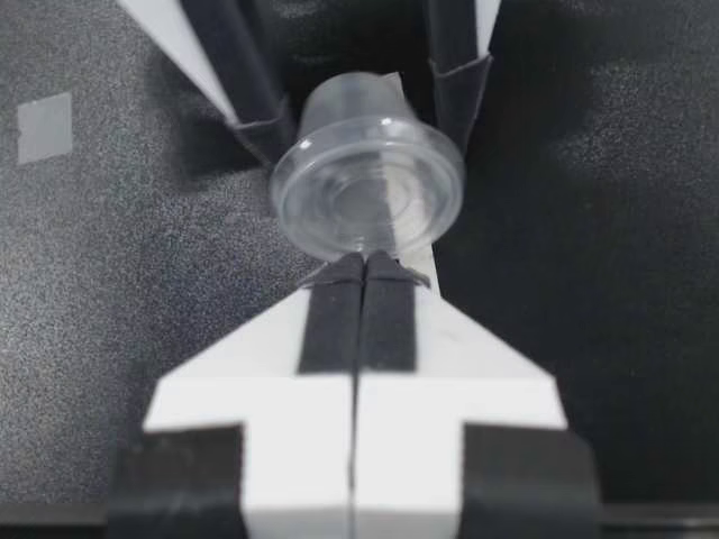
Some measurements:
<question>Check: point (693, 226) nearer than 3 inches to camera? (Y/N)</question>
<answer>N</answer>
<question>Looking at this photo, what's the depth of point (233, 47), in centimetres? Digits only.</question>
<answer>14.7</answer>
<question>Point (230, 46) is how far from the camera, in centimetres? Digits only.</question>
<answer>14.6</answer>
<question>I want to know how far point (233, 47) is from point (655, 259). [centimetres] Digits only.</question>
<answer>11.4</answer>
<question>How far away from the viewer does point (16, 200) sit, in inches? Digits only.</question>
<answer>8.8</answer>
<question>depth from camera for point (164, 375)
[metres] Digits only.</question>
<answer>0.198</answer>
